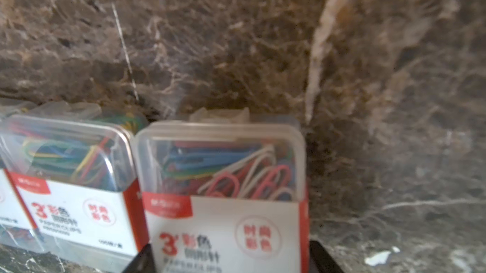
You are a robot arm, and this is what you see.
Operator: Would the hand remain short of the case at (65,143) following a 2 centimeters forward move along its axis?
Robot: No
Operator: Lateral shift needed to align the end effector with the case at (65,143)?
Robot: 2.3 inches to the left or so.
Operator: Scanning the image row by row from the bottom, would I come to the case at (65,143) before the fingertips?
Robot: No.
